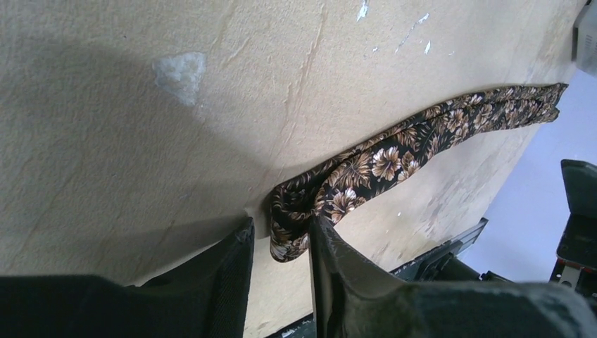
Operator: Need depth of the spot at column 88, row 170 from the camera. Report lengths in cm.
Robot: 8.9 cm.
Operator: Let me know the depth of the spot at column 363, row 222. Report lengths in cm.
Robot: 24.7 cm.
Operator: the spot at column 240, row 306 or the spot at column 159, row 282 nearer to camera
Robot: The spot at column 159, row 282.
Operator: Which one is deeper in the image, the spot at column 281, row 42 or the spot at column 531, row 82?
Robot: The spot at column 531, row 82.
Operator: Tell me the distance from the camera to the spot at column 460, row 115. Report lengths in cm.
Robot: 24.9 cm.
